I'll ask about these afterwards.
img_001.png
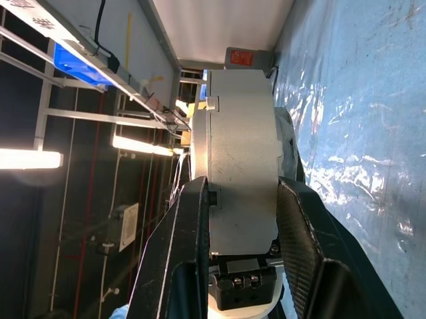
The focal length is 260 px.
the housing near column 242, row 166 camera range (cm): 9.2
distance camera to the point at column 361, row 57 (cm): 25.9
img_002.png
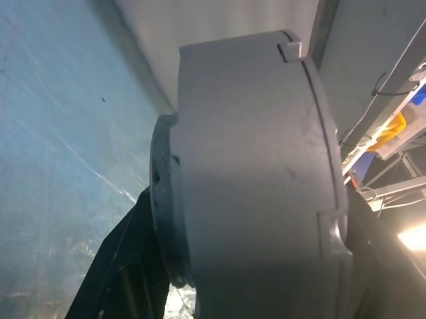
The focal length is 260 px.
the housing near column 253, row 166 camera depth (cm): 5.9
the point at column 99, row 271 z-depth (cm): 6.2
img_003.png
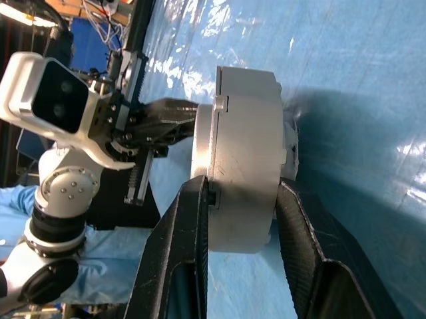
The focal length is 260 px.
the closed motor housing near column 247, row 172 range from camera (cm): 8.9
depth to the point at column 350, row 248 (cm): 6.3
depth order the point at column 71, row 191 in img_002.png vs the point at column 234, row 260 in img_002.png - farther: point at column 71, row 191 in img_002.png
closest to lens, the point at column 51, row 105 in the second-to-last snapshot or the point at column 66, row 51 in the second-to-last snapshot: point at column 51, row 105 in the second-to-last snapshot
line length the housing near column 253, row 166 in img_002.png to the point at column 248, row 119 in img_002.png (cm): 1.1
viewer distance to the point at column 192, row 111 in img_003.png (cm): 15.1
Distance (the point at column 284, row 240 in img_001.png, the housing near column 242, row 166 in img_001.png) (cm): 2.8
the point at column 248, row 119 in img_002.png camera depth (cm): 6.2
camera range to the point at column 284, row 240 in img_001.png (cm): 8.6
